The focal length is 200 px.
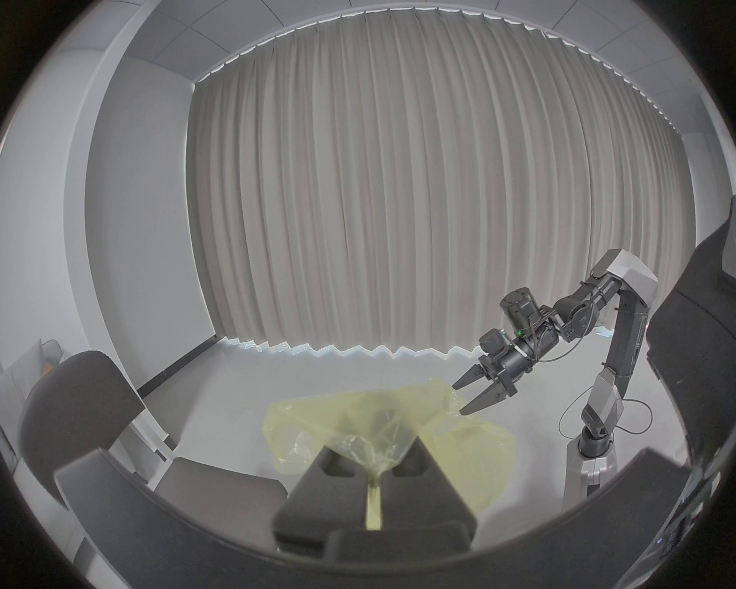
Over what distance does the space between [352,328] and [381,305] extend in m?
0.303

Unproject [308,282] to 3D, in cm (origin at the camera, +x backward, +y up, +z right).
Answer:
(-144.0, 10.5, -45.1)

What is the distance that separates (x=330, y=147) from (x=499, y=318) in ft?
5.448

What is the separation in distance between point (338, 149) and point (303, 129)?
328 mm

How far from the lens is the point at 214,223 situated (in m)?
1.389

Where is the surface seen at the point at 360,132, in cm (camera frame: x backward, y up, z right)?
(-107.1, 107.3, -5.6)

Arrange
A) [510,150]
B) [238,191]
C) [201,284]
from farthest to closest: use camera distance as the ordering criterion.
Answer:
[201,284], [238,191], [510,150]

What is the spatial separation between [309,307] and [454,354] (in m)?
1.172

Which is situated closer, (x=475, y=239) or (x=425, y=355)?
(x=475, y=239)

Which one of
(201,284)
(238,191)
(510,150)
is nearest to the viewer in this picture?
(510,150)

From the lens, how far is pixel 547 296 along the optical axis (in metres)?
1.124

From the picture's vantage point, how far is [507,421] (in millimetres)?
789

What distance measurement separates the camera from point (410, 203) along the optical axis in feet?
3.844

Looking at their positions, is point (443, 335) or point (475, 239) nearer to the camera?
point (475, 239)

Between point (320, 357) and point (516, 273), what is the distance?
1.576 meters

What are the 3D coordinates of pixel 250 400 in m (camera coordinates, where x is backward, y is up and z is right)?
(-1.075, -0.675, -0.764)

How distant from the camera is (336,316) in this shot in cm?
148.3

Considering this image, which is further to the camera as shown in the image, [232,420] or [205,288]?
[205,288]

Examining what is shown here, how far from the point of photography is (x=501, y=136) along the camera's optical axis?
34.01 inches

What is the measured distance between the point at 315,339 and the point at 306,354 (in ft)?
0.540

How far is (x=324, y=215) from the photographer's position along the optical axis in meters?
1.262

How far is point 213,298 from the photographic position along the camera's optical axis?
65.09 inches

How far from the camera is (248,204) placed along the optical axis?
4.305 ft
